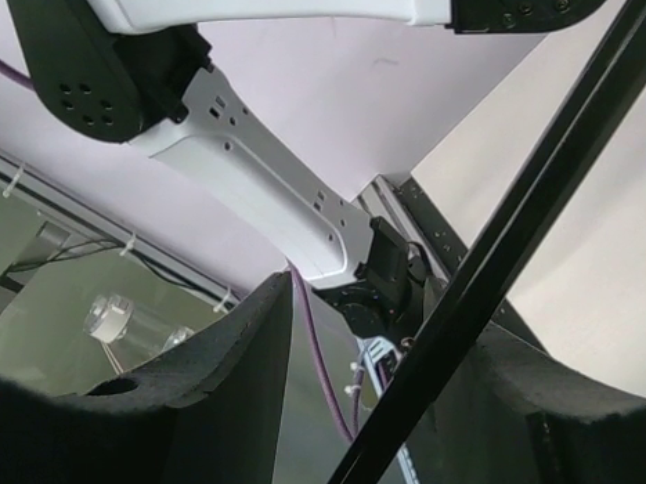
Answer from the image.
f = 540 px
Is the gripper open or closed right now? The gripper looks open, with a gap between its two fingers.
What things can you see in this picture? Robot arm, black bar, cables, metal rails, clear container, dark gripper fingers
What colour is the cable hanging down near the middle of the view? Purple
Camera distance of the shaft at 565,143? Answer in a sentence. It's about 2.8 inches away.
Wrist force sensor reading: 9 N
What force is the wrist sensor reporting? The wrist force sensor is reporting 9 N.
